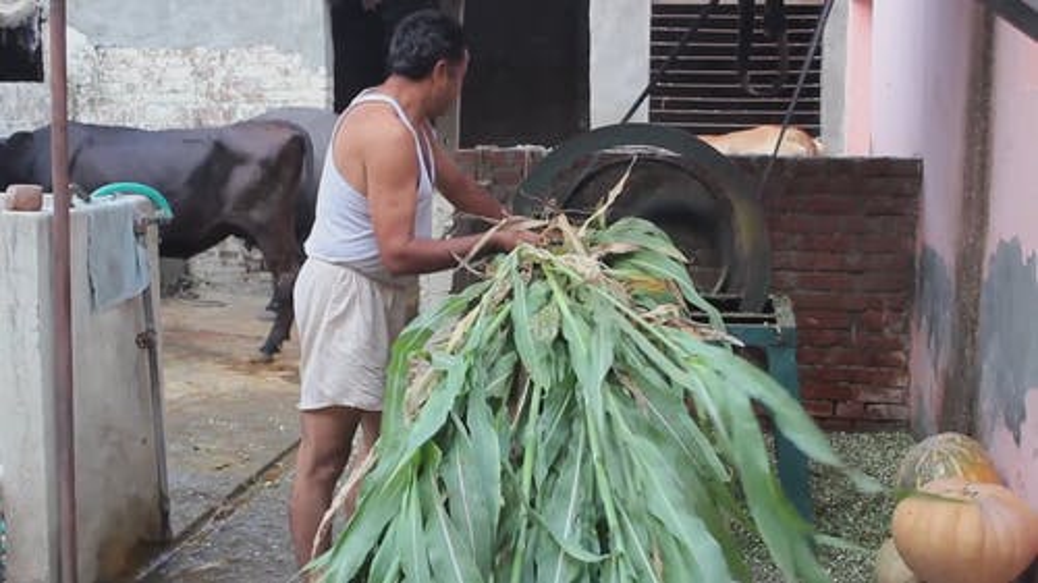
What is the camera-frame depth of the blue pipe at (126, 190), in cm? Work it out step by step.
Edge pixels: (90, 193), (173, 215)
Actual size across the view ≈ 30.9 cm
Size in the image = √((173 - 90)² + (215 - 193)²) = 86 px
Focal length ≈ 1390 px
Distance = focal length · actual size / size in the image = 1390 · 30.9 / 86 = 499.4 cm
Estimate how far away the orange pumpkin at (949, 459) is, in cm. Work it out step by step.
Edge pixels: (896, 482), (1001, 476)
Actual size across the view ≈ 32.8 cm
Size in the image = √((1001 - 896)² + (482 - 476)²) = 105 px
Distance = focal length · actual size / size in the image = 1390 · 32.8 / 105 = 434.2 cm
